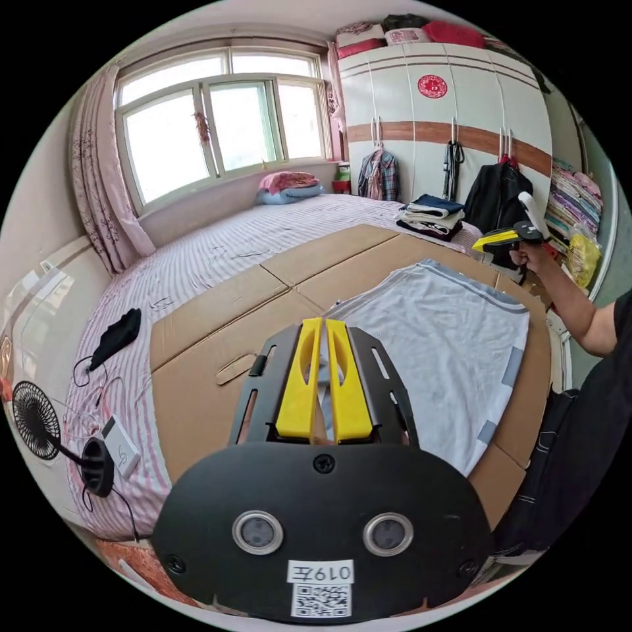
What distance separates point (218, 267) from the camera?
3.2 feet
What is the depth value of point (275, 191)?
6.2 feet
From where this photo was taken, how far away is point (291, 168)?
7.6 feet
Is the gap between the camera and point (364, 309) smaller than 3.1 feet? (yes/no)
yes
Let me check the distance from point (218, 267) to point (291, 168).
8.2 feet
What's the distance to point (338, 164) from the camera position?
8.9 feet
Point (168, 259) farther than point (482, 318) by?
2.8 feet
